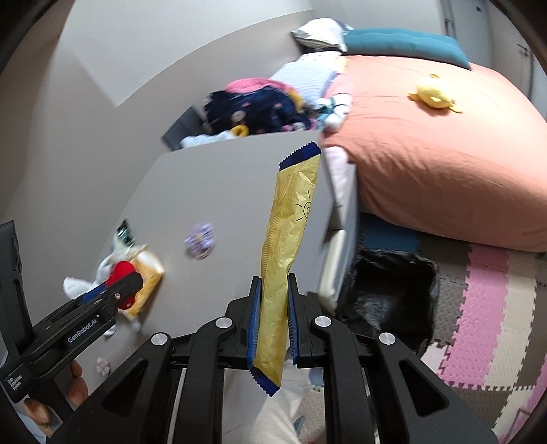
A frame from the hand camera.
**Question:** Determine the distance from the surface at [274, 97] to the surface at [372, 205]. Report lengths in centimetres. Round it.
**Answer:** The distance of the surface at [274, 97] from the surface at [372, 205] is about 57 centimetres.

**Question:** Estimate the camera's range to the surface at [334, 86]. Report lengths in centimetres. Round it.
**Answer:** The surface at [334, 86] lies at roughly 76 centimetres from the camera.

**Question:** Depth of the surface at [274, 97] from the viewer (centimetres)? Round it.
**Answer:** The surface at [274, 97] lies at roughly 51 centimetres from the camera.

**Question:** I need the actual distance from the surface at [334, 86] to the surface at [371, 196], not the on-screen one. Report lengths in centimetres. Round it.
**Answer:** Straight-line distance, the surface at [334, 86] to the surface at [371, 196]: 52 centimetres.

